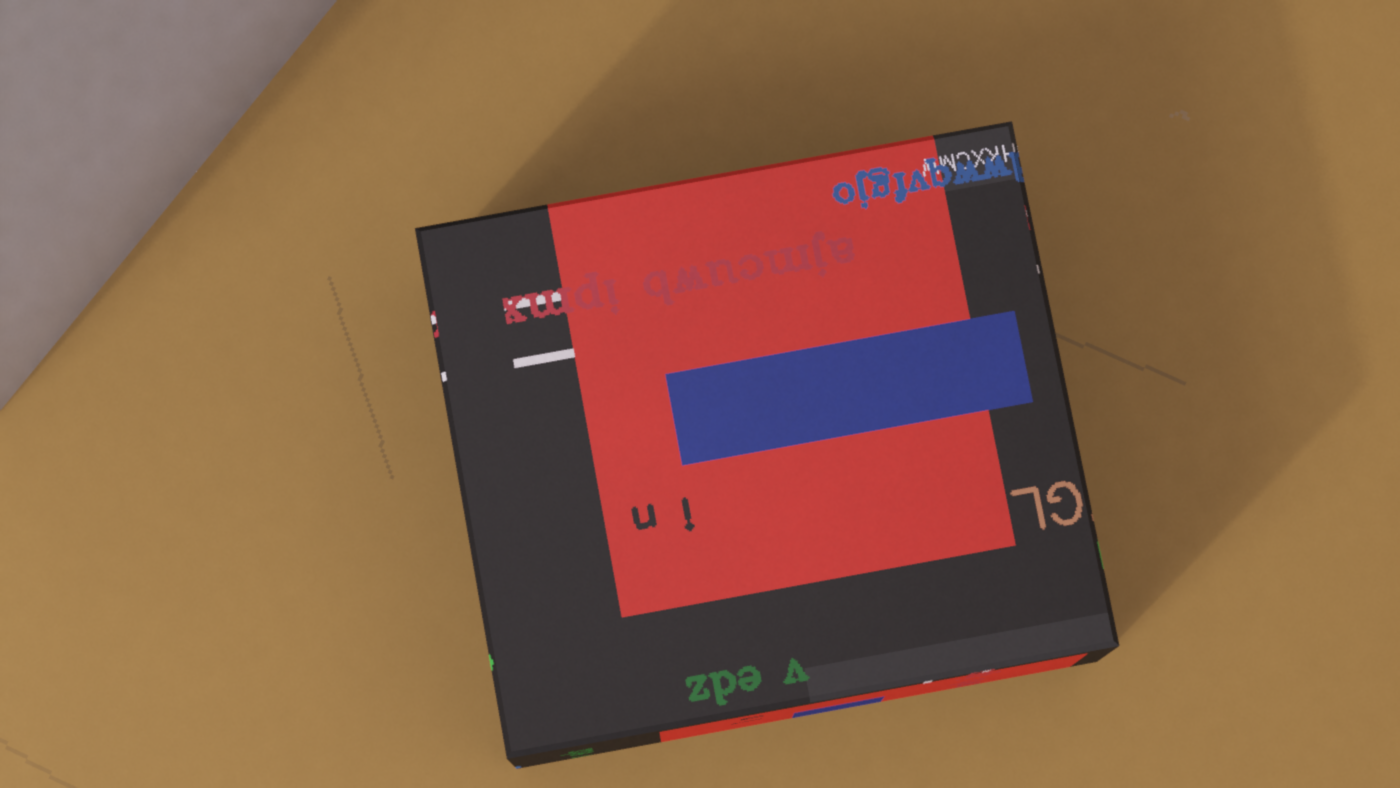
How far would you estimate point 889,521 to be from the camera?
0.452 metres

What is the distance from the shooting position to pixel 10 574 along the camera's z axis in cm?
47.9

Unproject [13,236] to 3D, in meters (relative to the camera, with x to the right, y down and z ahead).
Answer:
(-0.090, -0.021, 0.435)

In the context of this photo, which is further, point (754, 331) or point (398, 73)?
point (398, 73)

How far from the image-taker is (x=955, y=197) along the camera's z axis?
0.460m

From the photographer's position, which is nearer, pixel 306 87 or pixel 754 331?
pixel 754 331

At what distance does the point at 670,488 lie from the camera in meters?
0.453

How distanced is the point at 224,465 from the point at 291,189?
0.138ft

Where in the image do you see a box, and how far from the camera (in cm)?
[764,445], 45.4 cm

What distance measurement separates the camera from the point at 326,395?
1.585ft

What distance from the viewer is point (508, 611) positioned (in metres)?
0.450

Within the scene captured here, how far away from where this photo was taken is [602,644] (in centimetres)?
44.9

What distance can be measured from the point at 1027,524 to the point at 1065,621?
0.014m

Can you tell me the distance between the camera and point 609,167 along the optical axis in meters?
0.489

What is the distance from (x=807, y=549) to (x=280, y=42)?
109mm

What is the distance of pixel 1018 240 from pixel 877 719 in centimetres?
7.2

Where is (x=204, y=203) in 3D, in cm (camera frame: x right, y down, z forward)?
(-7.3, -2.8, 48.8)
